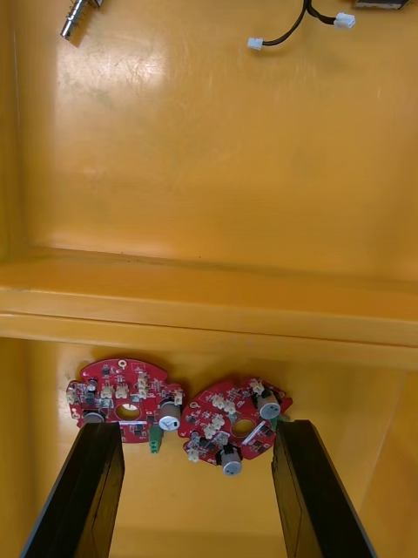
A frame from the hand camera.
> Distance from camera to the surface at (14, 50): does it exceed 4 in?
Yes
> Distance from camera to the surface at (266, 26): does it exceed 6 in?
Yes
> Distance from camera to the surface at (225, 419): does it exceed 20 in?
No
> Distance from camera to the surface at (312, 316): does it exceed 17 in?
No
